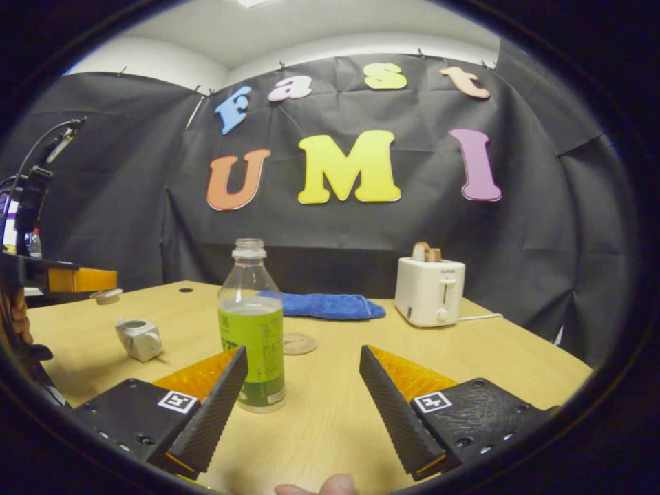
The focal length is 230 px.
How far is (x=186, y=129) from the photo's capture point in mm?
980

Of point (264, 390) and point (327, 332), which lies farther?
point (327, 332)

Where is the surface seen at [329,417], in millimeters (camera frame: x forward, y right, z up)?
(163, 6, -199)

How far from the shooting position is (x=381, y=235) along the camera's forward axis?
0.655 meters

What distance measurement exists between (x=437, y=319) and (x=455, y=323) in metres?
0.078

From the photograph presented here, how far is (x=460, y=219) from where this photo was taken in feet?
1.905

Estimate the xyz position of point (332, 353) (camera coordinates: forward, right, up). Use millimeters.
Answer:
(325, 7, -197)

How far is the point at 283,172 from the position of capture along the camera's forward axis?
2.515 ft

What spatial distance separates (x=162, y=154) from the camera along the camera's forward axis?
0.840 metres

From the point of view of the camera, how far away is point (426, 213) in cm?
61.5

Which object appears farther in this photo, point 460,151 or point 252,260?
point 460,151

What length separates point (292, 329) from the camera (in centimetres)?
42.9

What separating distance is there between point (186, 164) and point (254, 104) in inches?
20.27

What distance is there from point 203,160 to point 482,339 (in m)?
1.308

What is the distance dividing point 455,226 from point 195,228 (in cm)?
100.3

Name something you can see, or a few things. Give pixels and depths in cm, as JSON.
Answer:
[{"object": "small white teapot", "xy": [140, 339], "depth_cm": 19.4}, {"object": "green label", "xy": [252, 323], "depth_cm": 15.7}, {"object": "white toaster", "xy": [429, 292], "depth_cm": 41.9}, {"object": "wooden table", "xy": [332, 412], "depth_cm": 17.2}, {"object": "folded blue towel", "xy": [329, 306], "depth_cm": 55.0}, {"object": "round coaster", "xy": [299, 343], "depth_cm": 35.9}]

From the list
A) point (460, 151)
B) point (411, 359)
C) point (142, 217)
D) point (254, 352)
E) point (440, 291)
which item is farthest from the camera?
point (142, 217)

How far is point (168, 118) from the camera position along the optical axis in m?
0.833
